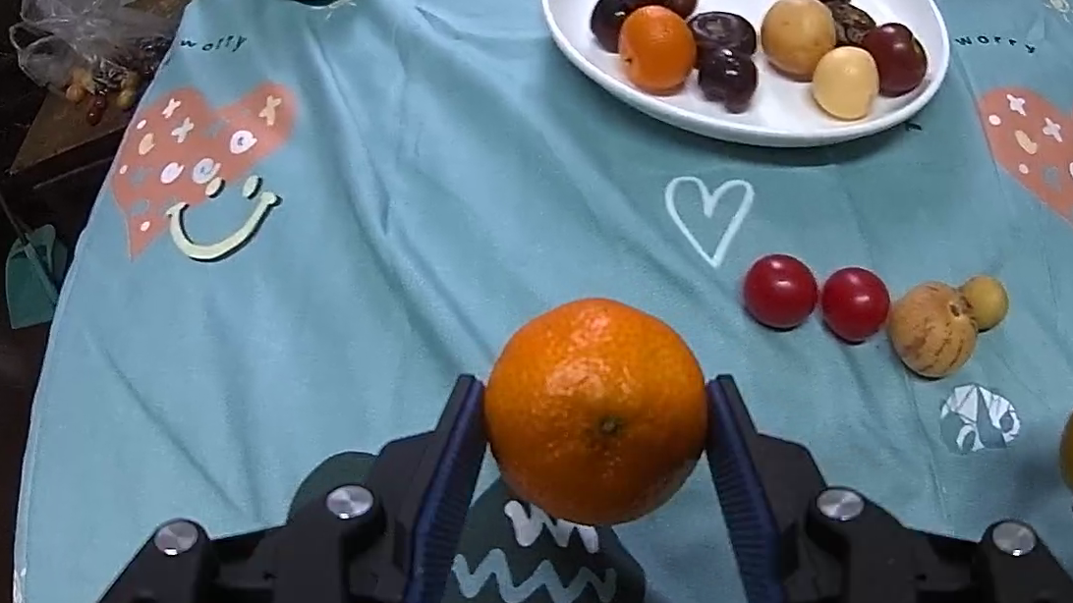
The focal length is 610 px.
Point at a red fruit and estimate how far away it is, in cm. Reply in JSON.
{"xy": [780, 287], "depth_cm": 24.1}
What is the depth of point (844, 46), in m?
0.32
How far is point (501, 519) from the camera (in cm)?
21.1
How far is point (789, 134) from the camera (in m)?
0.27
